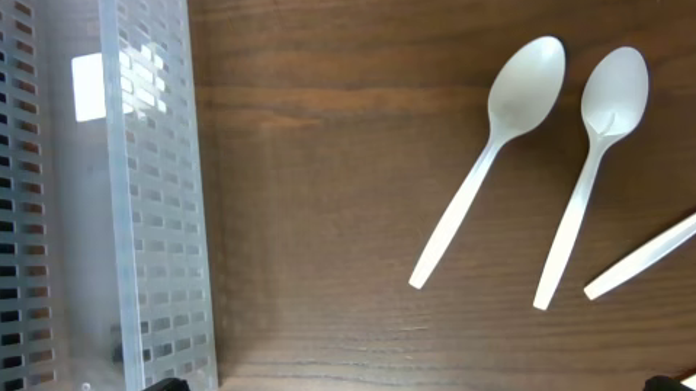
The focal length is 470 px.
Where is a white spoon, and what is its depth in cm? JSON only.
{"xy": [526, 85], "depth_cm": 27.9}
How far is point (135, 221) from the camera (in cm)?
22.2
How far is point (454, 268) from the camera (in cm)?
28.9
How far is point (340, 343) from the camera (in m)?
0.293
